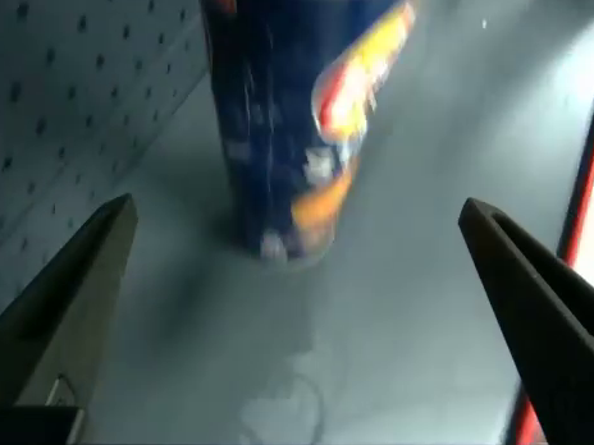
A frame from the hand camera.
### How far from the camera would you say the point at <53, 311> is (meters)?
0.08 metres

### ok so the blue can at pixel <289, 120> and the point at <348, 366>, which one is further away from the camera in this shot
the point at <348, 366>

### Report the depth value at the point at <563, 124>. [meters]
0.33 metres

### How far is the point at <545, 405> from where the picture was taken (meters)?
0.09 metres

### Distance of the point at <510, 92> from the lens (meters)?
0.34 metres

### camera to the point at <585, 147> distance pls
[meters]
0.32 metres

